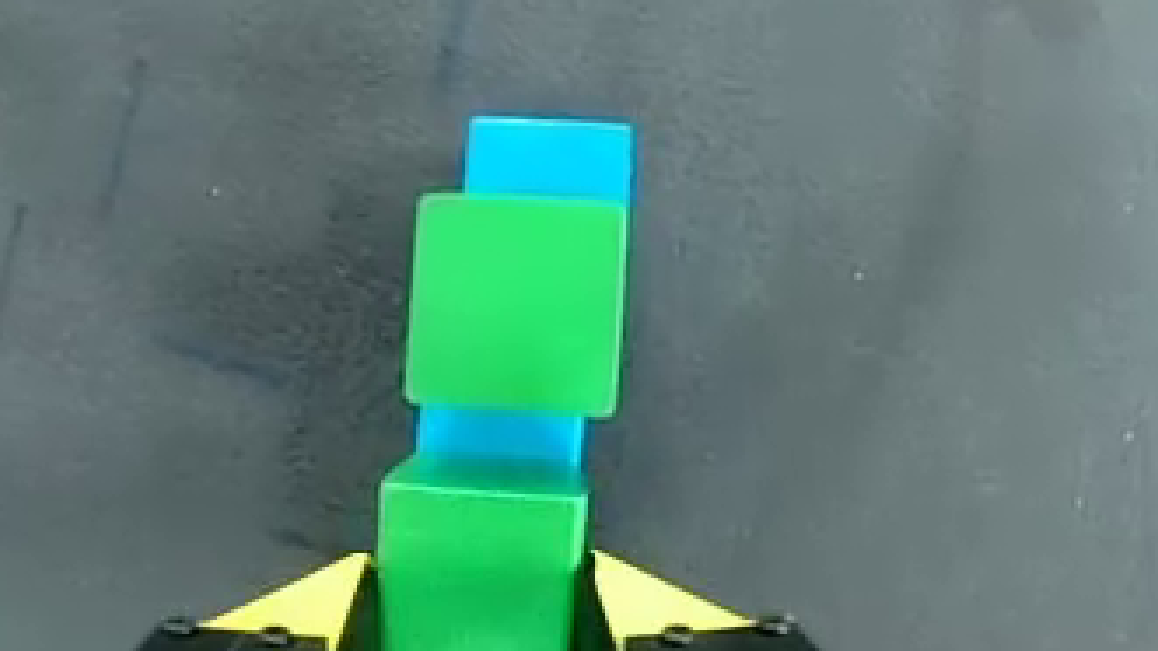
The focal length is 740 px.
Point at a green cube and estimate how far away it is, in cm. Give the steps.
Location: (516, 278)
Edge pixels: (410, 296), (620, 309)
Span in pixels = √((620 - 410)² + (309 - 296)²) = 210 px
Real span ≈ 3.1 cm
Depth = focal length · real span / span in pixels = 740 · 3.1 / 210 = 10.9 cm
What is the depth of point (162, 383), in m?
0.174
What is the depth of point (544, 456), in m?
0.120
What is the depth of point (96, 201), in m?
0.181
